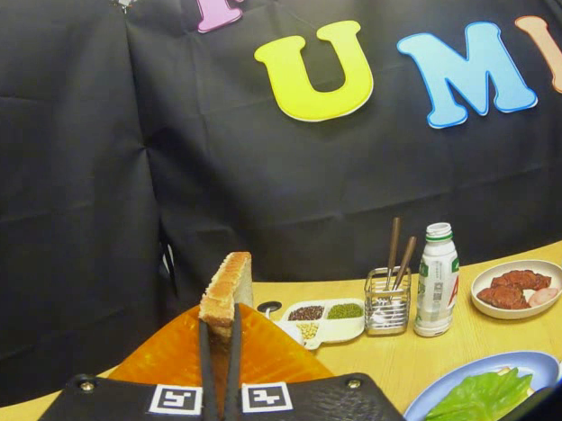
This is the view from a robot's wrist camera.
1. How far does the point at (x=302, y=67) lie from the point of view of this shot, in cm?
74.2 cm
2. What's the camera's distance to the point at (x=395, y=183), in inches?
27.8 in
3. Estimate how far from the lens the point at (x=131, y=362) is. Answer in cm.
8.1 cm
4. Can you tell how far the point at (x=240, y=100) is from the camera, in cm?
81.0 cm
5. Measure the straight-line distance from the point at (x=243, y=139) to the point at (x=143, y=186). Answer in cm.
37.5 cm
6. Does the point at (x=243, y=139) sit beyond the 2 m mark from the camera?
no
